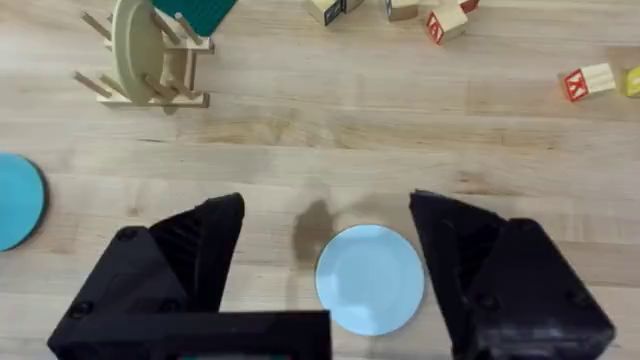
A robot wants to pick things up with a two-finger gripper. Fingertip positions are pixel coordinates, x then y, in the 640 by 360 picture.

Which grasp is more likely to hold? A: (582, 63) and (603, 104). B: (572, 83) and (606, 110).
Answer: A

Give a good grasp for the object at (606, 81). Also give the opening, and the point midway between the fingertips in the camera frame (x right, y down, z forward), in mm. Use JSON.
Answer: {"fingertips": [[544, 85], [621, 101]], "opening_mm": 84, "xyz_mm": [289, -91, 410]}

